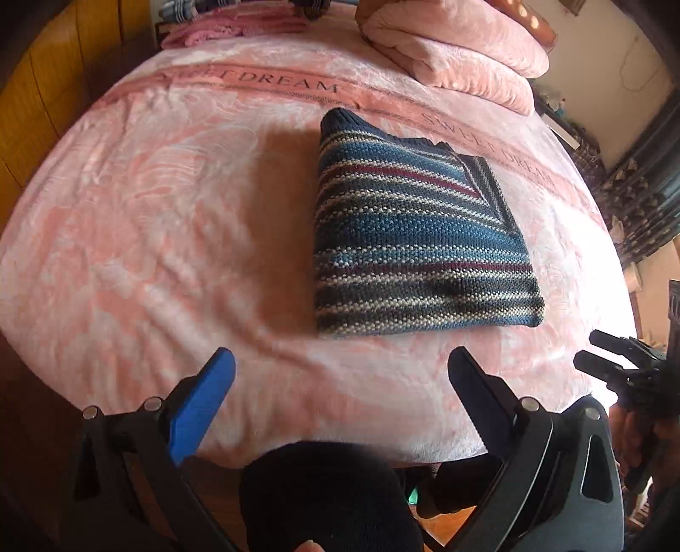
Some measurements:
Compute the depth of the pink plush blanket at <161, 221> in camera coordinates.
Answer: 22.1 cm
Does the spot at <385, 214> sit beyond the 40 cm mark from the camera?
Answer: No
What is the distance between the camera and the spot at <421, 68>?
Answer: 48.4 cm
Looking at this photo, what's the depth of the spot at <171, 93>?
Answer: 30.6 cm
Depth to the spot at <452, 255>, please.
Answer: 20.8 cm
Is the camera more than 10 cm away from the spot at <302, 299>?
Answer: Yes
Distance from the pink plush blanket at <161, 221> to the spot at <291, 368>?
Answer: 19.9 cm
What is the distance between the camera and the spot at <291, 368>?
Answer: 19.1 cm
